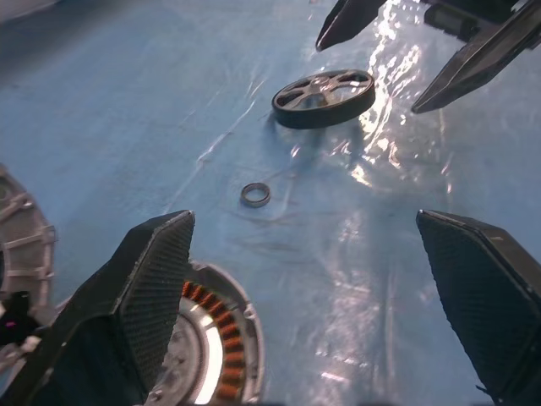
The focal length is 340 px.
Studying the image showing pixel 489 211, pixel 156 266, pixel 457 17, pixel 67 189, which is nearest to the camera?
pixel 156 266

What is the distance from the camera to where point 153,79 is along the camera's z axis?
0.343 meters

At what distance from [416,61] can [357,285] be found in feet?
0.919

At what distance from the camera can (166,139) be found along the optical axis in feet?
0.897

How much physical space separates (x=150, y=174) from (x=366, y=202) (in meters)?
0.154

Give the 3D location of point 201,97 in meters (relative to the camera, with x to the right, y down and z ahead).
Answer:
(-0.065, -0.101, 0.316)

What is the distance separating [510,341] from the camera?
6.4 cm

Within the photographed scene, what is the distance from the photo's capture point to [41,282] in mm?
120

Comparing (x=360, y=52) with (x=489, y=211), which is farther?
(x=360, y=52)

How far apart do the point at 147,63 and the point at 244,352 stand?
34.7 cm

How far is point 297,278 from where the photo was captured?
183 millimetres

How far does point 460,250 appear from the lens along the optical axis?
0.081 meters

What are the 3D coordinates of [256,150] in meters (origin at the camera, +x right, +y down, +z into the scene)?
(-0.011, -0.042, 0.259)

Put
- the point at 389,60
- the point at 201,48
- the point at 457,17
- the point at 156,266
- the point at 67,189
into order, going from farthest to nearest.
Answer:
the point at 201,48 > the point at 389,60 > the point at 67,189 > the point at 457,17 > the point at 156,266

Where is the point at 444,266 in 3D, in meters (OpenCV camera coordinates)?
(0.046, 0.016, 0.088)

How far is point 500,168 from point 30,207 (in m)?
0.279

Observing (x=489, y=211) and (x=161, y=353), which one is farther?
(x=489, y=211)

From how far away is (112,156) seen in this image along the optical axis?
261 millimetres

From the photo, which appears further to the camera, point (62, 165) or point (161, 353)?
point (62, 165)

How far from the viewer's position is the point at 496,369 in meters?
0.067

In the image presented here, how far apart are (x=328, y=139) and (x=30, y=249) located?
20.7 centimetres

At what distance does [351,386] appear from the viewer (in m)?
0.145

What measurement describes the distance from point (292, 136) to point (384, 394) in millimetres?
188
